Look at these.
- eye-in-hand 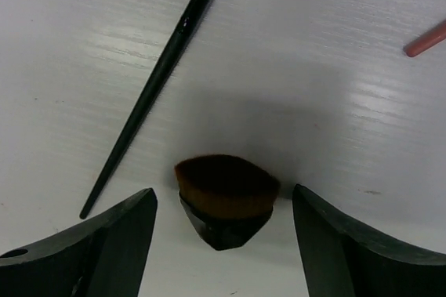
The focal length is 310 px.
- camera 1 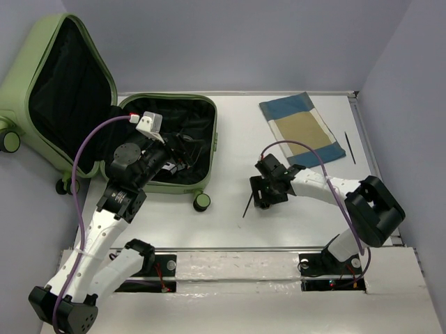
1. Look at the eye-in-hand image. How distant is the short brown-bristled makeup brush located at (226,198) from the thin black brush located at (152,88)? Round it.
6 cm
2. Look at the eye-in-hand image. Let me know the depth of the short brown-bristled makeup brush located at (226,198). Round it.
14 cm
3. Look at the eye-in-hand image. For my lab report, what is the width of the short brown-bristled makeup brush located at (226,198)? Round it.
5 cm
